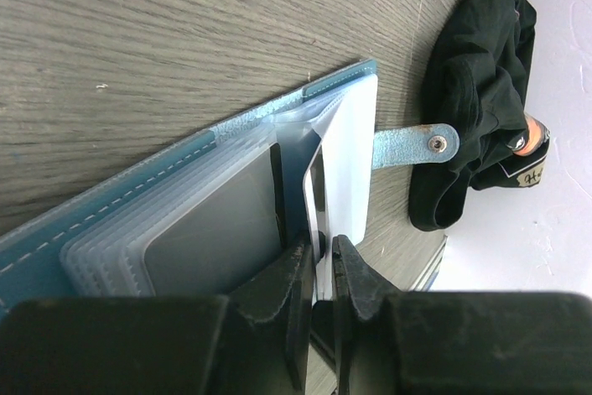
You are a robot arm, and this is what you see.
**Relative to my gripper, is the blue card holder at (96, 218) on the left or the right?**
left

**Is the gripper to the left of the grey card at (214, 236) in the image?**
no

